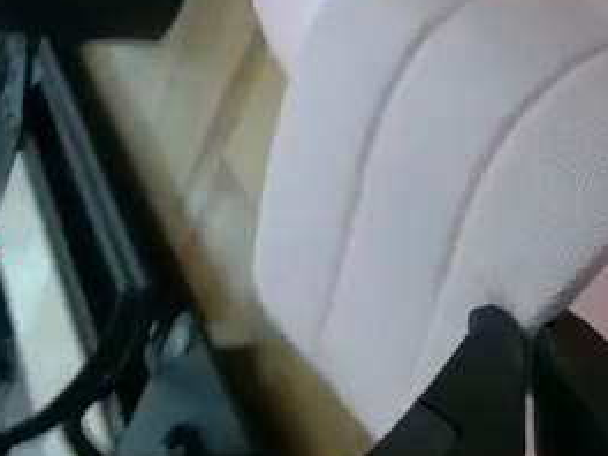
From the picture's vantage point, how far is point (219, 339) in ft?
0.935

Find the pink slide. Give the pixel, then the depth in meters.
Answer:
[475, 180], 0.116 meters

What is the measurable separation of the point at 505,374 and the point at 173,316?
22.3 cm

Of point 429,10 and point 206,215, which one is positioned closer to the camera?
point 429,10

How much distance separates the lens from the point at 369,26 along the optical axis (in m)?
0.145

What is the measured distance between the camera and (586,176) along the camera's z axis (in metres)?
0.100

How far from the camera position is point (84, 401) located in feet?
0.869

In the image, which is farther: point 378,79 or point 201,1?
point 201,1

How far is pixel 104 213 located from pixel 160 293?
2.52 inches

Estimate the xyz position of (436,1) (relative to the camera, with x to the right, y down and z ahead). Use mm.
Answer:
(25, -42, 136)

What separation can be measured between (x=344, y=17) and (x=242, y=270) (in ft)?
0.462

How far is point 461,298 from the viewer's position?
0.115 metres

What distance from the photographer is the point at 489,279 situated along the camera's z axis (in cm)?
10.9

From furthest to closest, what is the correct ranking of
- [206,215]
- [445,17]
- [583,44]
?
[206,215] → [445,17] → [583,44]

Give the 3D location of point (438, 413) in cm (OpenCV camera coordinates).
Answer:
(1.3, 1.7, 6.9)

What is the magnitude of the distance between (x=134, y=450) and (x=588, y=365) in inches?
9.84

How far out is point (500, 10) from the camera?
4.98 inches

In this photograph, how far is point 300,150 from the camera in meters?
0.159
